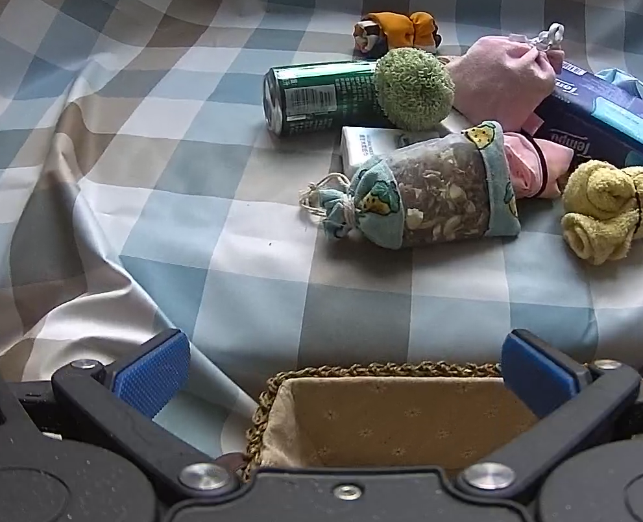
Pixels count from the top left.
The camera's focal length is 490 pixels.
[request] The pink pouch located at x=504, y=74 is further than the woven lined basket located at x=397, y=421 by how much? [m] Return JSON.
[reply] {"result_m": 0.055}
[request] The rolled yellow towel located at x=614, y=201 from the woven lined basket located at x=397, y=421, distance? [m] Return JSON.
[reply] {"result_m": 0.206}
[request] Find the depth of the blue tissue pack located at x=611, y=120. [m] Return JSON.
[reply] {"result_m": 0.323}
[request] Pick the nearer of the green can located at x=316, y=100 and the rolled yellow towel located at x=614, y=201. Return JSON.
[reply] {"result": "rolled yellow towel"}
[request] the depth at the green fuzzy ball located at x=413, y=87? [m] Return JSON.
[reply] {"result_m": 0.315}
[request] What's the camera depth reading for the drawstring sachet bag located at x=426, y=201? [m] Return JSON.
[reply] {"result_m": 0.287}
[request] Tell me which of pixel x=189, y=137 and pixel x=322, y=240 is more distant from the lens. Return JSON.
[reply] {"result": "pixel x=189, y=137"}
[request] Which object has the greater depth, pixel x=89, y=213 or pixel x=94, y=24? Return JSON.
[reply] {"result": "pixel x=94, y=24"}
